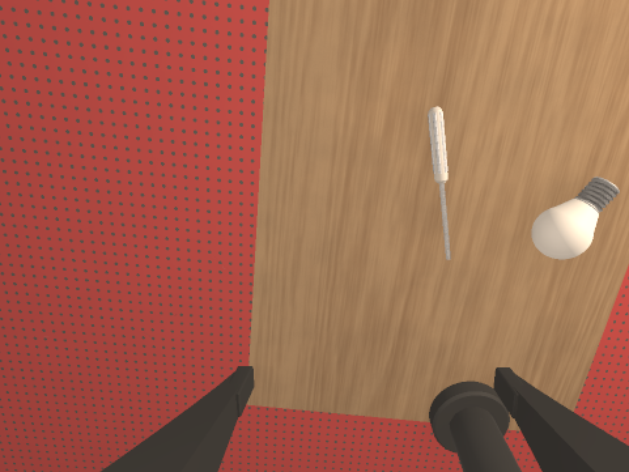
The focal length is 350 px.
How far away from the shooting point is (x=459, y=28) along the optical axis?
292 mm

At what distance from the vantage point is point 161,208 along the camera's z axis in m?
0.36

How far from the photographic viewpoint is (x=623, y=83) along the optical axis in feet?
0.94

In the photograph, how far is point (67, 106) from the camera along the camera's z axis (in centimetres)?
34.5

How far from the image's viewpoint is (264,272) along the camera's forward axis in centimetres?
36.9

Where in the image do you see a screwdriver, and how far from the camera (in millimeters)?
[440,164], 309 millimeters

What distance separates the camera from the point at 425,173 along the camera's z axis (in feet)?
1.07

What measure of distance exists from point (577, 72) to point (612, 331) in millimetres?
280

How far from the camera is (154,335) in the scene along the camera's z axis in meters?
0.40

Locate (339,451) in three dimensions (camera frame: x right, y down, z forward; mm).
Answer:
(33, 269, 423)

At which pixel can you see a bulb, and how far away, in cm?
(573, 221), 28.0 cm

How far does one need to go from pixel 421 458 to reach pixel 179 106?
480 mm

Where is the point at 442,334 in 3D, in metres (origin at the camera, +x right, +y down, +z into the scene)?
(0.144, 0.110, 0.368)

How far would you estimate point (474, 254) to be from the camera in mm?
341
